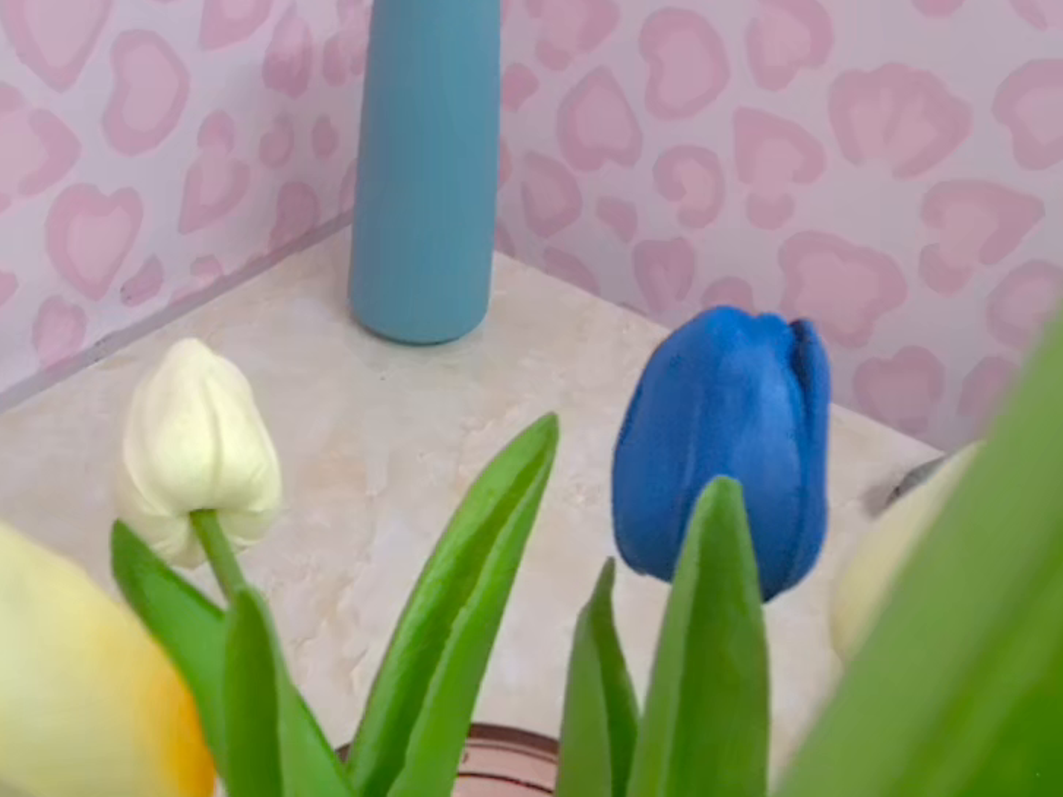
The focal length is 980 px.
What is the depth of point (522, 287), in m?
0.751
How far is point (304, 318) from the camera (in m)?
0.689
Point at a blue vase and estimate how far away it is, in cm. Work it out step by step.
Position in the image: (423, 215)
Opposite edges: (361, 144), (496, 154)
Size in pixels = sqrt((496 - 361)**2 + (154 - 144)**2) = 135 px
Actual size ~ 8.4 cm
Distance = focal length * actual size / size in pixels = 980 * 8.4 / 135 = 61.0 cm
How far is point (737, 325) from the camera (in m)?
0.154
